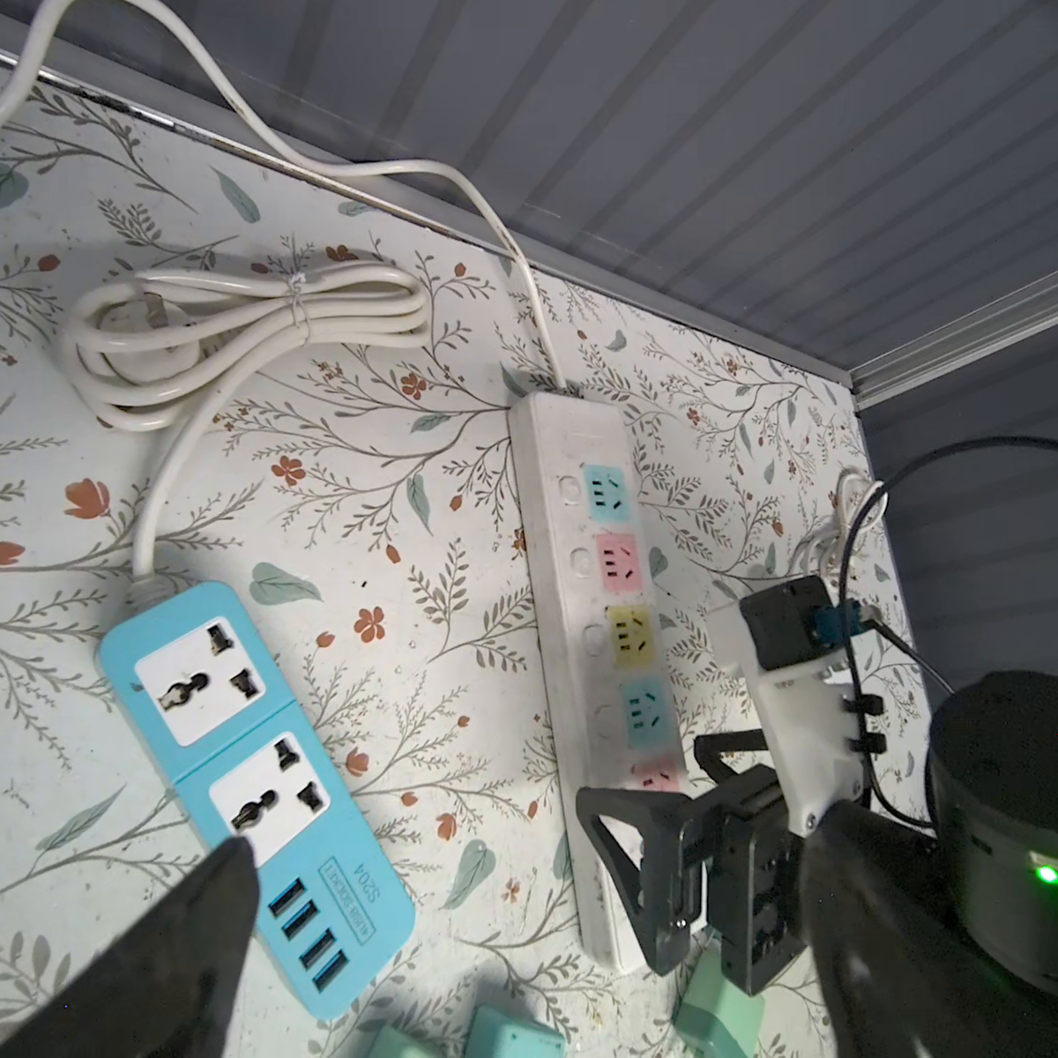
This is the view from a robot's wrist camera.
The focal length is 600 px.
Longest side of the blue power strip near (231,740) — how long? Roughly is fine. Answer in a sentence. The longest measurement of the blue power strip near (231,740) is around 16 centimetres.
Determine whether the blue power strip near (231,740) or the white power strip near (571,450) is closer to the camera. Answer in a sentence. Depth-wise, of the blue power strip near (231,740) and the white power strip near (571,450), the nearer is the blue power strip.
